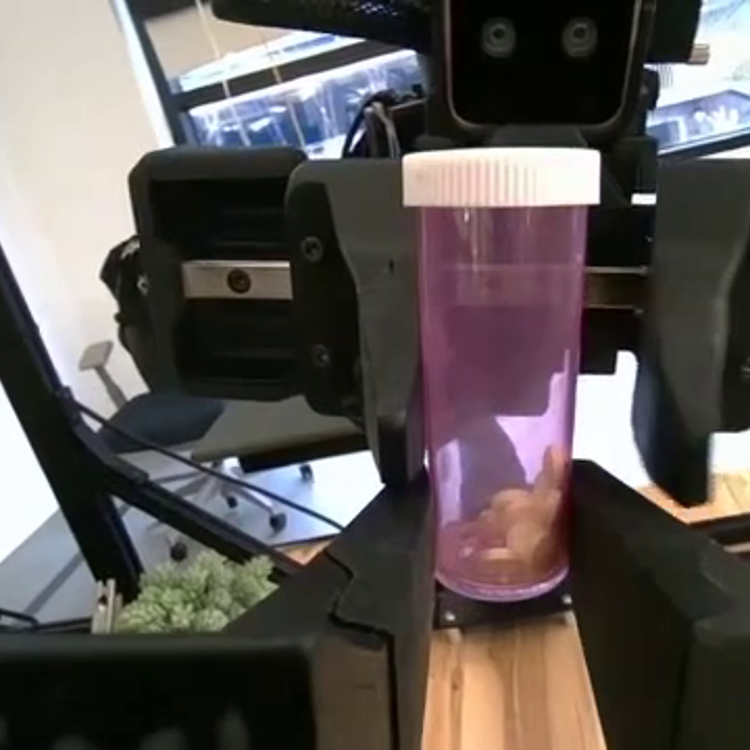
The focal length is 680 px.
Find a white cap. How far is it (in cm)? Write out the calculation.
Pixel: (461, 178)
Edges: (403, 178), (598, 178)
Apparent size = 598 - 403 = 195 px
Real size ≈ 2.5 cm
Distance from the camera = focal length * real size / apparent size = 680 * 2.5 / 195 = 8.7 cm
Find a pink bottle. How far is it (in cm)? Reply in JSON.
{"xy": [498, 198], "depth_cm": 8.2}
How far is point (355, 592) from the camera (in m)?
0.07
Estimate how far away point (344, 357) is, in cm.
16.1
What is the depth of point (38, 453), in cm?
59.2
